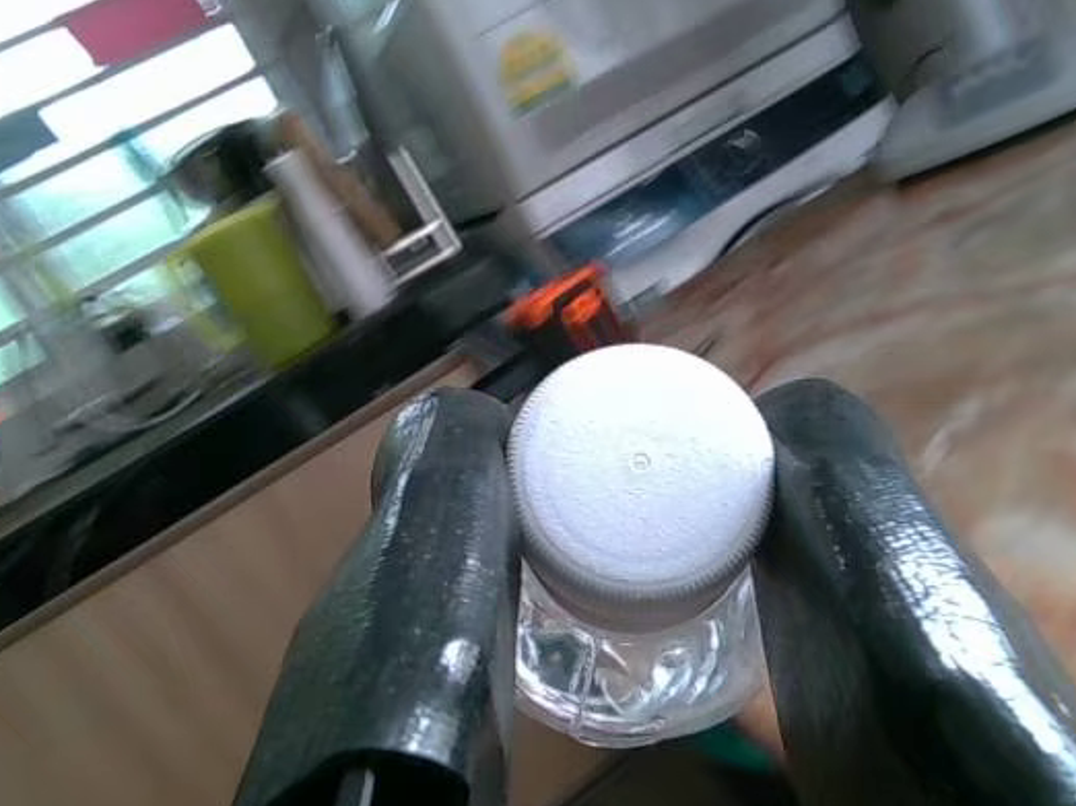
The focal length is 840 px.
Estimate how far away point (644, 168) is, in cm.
99.4
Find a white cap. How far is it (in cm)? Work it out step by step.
Position in the image: (637, 448)
Endpoints: (641, 345), (641, 629)
Span in pixels = 629 - 345 = 284 px
True span ≈ 3.1 cm
Distance = focal length · true span / span in pixels = 840 · 3.1 / 284 = 9.2 cm
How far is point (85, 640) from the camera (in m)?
0.909
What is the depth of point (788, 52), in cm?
102.7
